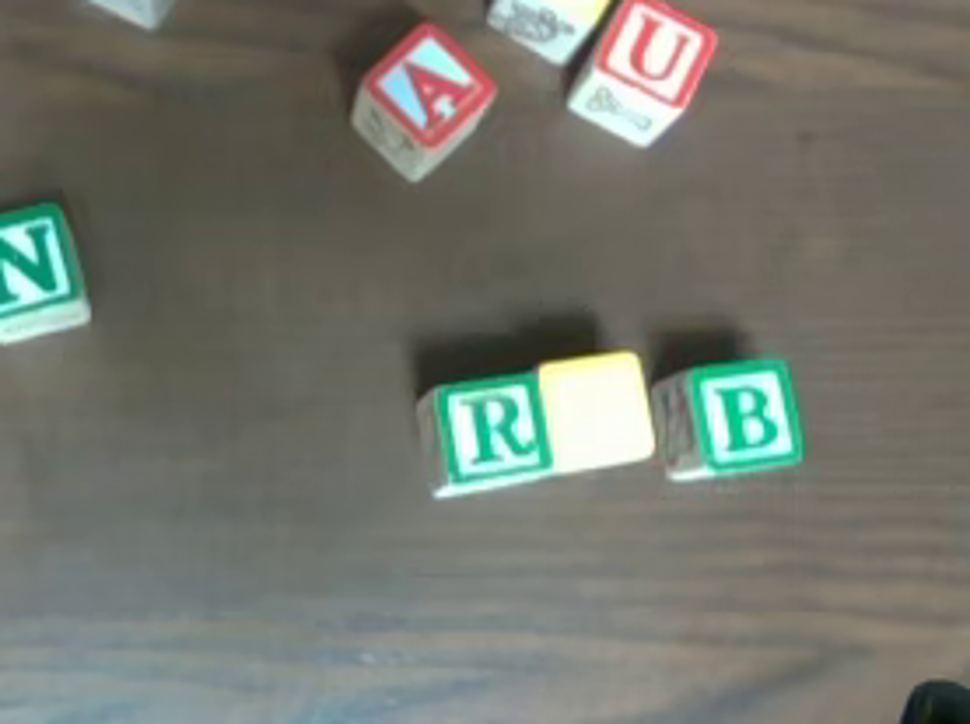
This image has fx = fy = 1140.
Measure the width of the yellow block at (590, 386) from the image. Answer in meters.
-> 0.028 m
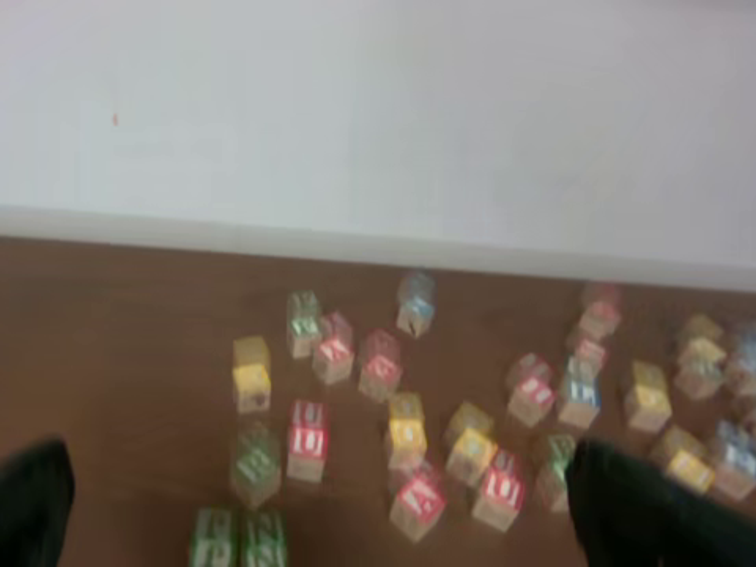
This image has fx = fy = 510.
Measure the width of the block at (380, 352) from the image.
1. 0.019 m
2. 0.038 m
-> 2
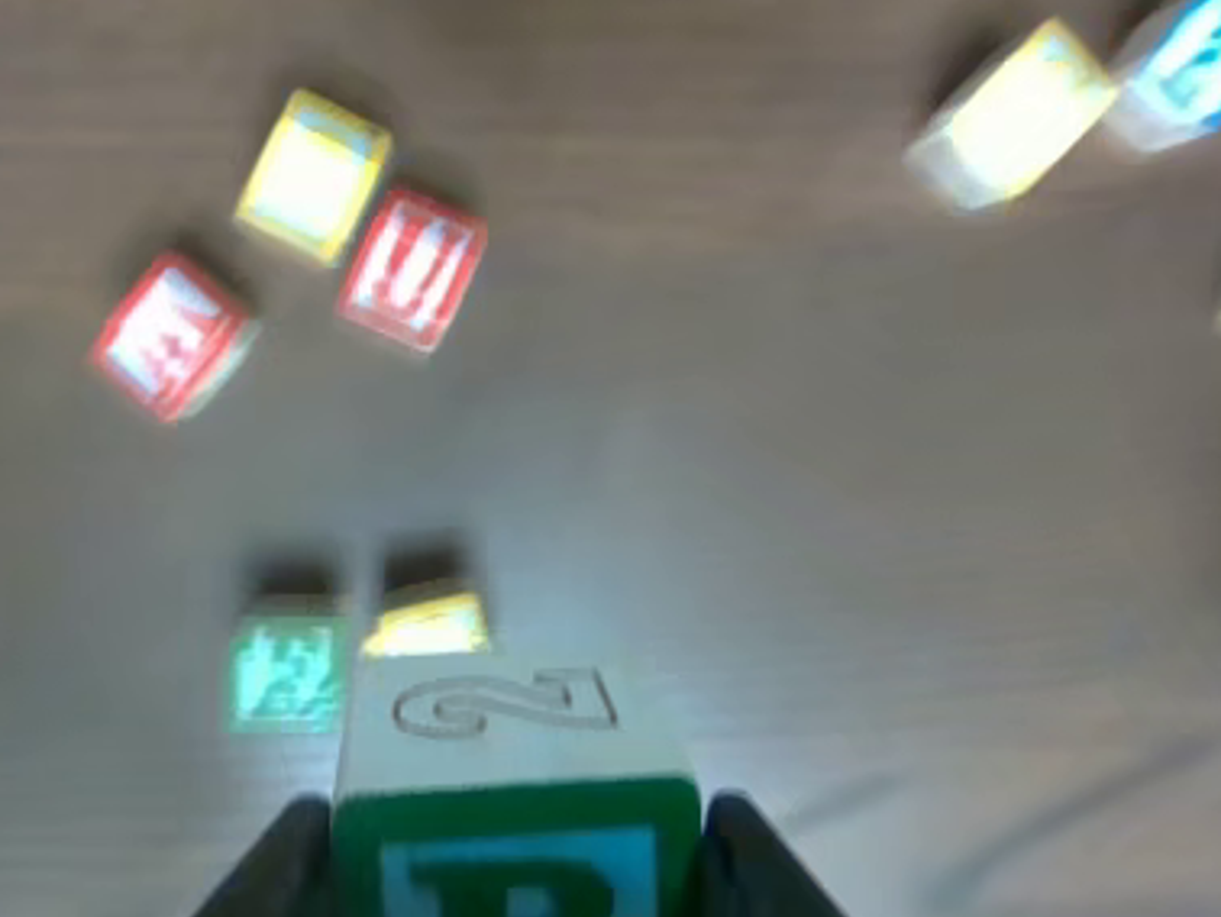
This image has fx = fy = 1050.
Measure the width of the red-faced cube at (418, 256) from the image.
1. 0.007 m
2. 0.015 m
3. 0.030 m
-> 3
